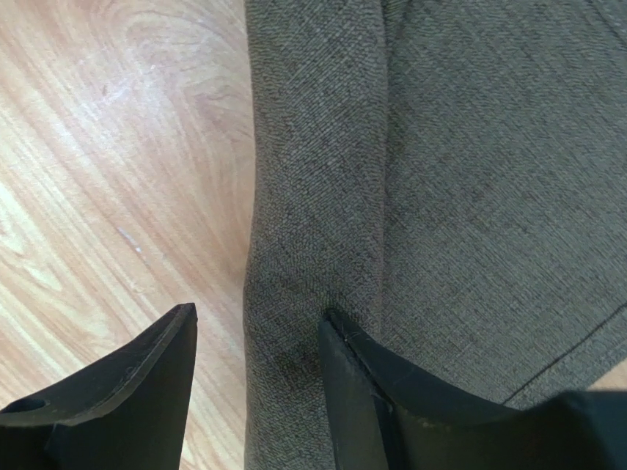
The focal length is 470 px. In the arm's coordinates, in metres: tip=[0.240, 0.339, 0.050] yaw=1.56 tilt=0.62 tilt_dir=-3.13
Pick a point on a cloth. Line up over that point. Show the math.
Cloth: at (495, 136)
Where the gripper would land: (258, 309)
Gap right in the picture ≈ 0.082 m
Gap up in the picture ≈ 0.055 m
Picture right, in the arm's axes = (cos(yaw), sin(yaw)) = (cos(1.56), sin(1.56)) = (0.011, 1.000)
Picture up, in the arm's axes = (-sin(yaw), cos(yaw)) = (-1.000, 0.011)
Move = gap right · picture right + gap up · picture up = 0.082 · (0.011, 1.000) + 0.055 · (-1.000, 0.011) = (-0.054, 0.083) m
New position = tip + move = (0.240, 0.339) + (-0.054, 0.083) = (0.186, 0.422) m
Distance to move = √((-0.054)² + 0.083²) = 0.099 m
Lined up to begin with (within 0.02 m)? 0.099 ≥ 0.02, so no
